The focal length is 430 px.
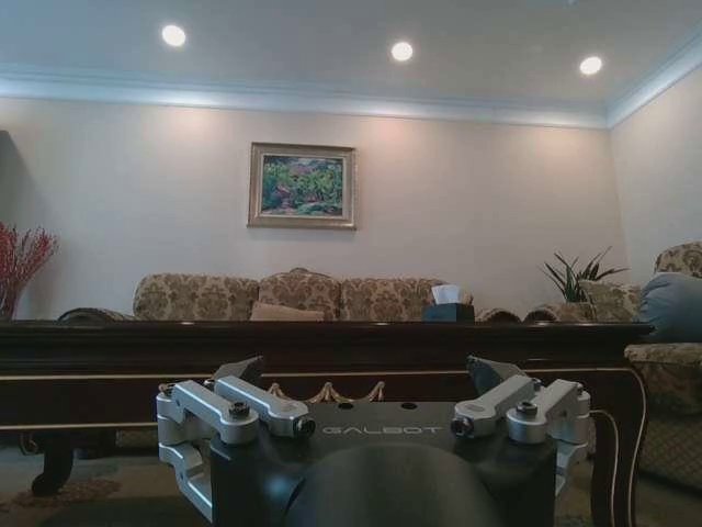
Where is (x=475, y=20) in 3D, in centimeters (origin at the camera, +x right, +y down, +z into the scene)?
(86.4, -163.8, 283.7)

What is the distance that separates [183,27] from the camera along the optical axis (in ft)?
9.391

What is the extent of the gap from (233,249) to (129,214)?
2.617 feet

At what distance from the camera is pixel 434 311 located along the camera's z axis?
1.357m

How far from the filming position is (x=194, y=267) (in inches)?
122.22

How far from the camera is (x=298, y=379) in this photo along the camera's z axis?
88.8cm

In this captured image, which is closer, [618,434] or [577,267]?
[618,434]

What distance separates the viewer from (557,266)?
344.9 centimetres

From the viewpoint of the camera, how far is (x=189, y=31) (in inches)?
114.02

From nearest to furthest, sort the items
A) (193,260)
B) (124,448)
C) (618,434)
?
(618,434) < (124,448) < (193,260)

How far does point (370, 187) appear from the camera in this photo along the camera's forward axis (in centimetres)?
340.6

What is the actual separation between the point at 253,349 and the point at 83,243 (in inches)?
109.24

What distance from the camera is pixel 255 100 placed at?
11.316 feet

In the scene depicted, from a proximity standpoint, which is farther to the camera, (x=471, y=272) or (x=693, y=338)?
(x=471, y=272)

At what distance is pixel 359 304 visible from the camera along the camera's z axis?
2856 millimetres

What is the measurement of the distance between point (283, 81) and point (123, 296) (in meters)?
2.054

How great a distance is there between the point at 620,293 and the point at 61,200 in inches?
140.51

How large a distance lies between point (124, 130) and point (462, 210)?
2711 mm

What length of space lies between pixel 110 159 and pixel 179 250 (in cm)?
89.5

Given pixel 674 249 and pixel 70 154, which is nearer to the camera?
pixel 674 249

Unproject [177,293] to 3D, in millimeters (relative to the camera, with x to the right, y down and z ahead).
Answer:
(-1085, 179, 2752)

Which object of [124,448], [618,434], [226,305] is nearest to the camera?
[618,434]

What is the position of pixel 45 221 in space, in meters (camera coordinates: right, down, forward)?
(-2.161, -0.321, 3.056)
